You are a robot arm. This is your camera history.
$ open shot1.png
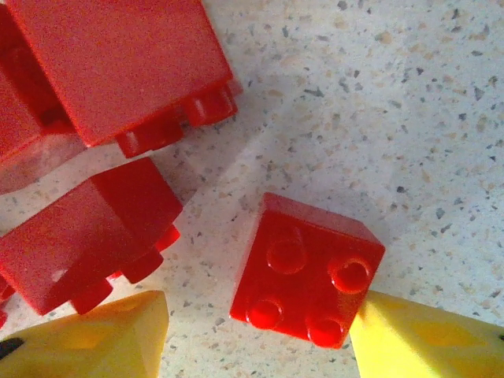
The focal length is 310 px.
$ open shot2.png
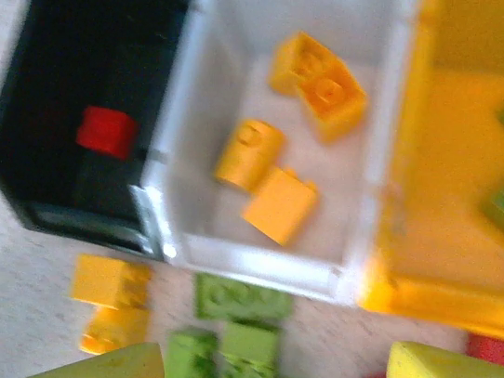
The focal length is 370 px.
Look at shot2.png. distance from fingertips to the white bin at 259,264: 12.0 centimeters
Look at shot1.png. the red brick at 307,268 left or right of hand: right
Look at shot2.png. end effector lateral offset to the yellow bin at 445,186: right by 11.1 centimeters
